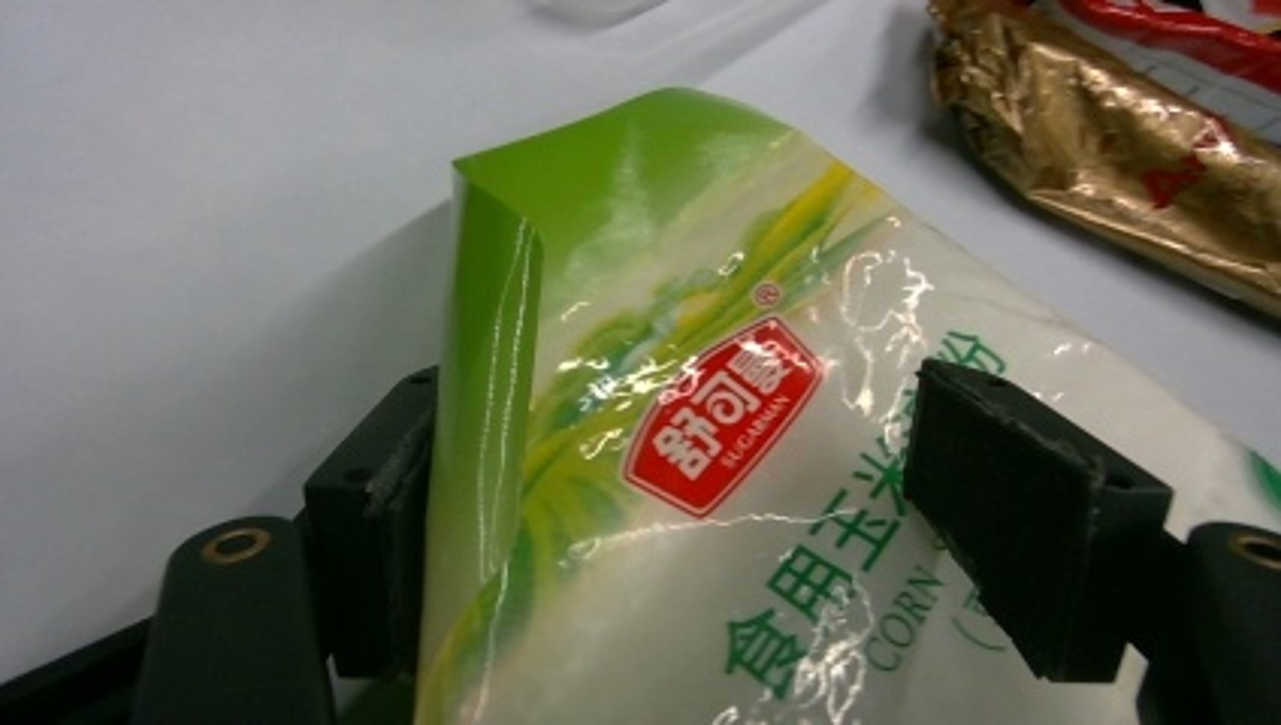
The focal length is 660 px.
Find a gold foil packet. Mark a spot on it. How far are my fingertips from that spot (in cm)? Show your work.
Where the fingertips would meet: pixel (696, 406), depth ≈ 11.4 cm
Gold foil packet: pixel (1104, 146), depth ≈ 19.2 cm
Forward = object depth − fingertip depth = 19.2 − 11.4 = 7.8 cm
Right of the fingertips ≈ 12.7 cm
Down from the fingertips ≈ -7.2 cm
Distance = √(forward² + right² + down²) = √(7.8² + 12.7² + (-7.2)²) = 16.6 cm
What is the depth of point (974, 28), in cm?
19.1
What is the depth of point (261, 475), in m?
0.101
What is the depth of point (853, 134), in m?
0.195
